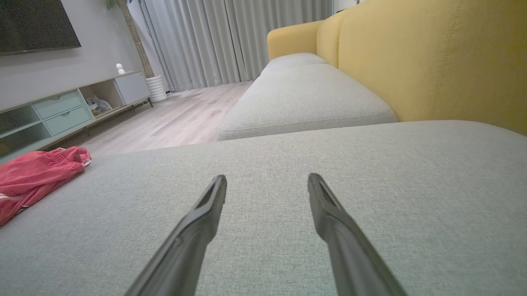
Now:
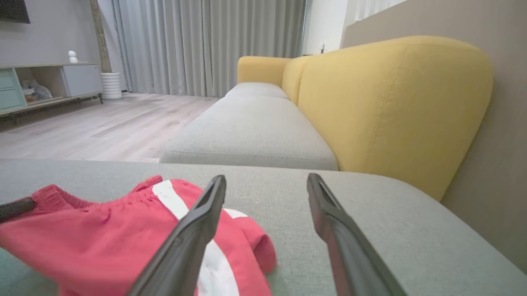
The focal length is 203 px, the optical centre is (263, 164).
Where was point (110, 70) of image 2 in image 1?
[152, 74]
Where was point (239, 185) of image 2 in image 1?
[300, 145]
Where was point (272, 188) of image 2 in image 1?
[333, 144]
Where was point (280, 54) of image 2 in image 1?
[310, 21]
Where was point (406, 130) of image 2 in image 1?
[479, 62]
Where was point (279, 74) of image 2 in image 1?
[312, 40]
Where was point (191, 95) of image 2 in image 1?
[227, 83]
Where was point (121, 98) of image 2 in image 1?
[166, 99]
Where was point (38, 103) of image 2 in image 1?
[102, 115]
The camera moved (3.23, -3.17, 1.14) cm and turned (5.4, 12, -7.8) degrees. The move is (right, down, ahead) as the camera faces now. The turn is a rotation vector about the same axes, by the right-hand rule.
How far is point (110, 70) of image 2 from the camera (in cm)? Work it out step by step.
In image 1: (152, 74)
Lens distortion: small
Corrected for the turn = (152, 74) rotated by (-5.4, -12, 7.8) degrees = (110, 67)
Parallax in y = 67 - 70 = -3 px, too small to triangulate
Estimated depth ~ 273.8 cm
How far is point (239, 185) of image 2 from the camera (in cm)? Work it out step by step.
In image 1: (300, 145)
Lens distortion: small
Corrected for the turn = (300, 145) rotated by (-5.4, -12, 7.8) degrees = (258, 167)
Parallax in x = 258 - 239 = 19 px
Pixels from centre = 258 - 263 = -5 px
Depth = (focal length * move right - pixels from centre * move ahead) / parallax = (203 * 3.23 - (-5) * 1.14) / 19 = (655.69 - (-5.7)) / 19 = 661.39 / 19 = 34.8 cm
